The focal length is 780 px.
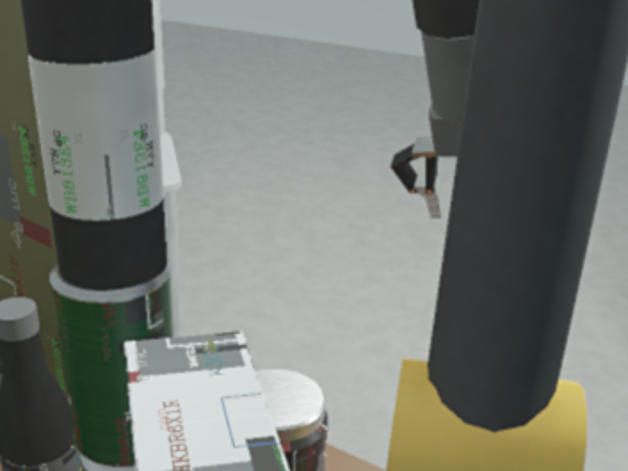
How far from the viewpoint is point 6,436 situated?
52.5 cm

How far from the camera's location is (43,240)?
1.805ft

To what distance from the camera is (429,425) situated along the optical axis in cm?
43.4

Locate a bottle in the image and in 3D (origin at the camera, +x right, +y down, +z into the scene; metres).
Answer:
(91, 55), at (-0.099, -0.079, 0.347)

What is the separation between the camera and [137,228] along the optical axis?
1.280 ft

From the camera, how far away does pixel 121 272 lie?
39.5 centimetres

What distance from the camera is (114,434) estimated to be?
43.2cm

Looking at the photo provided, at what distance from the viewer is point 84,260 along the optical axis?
0.390 m

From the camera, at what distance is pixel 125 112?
0.364 meters
